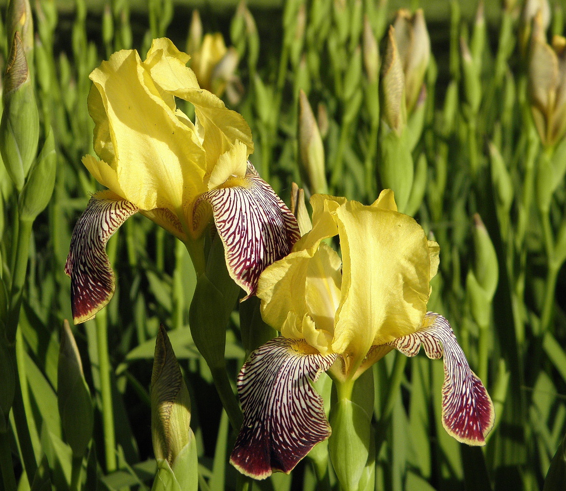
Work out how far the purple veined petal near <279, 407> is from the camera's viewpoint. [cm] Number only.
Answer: 28.2
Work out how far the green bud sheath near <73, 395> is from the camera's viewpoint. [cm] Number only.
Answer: 35.1
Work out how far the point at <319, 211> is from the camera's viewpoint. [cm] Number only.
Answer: 29.9
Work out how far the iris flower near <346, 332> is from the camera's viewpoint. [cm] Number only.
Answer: 29.7
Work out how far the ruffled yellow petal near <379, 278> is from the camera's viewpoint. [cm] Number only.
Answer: 29.7
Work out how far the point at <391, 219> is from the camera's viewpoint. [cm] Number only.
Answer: 28.7
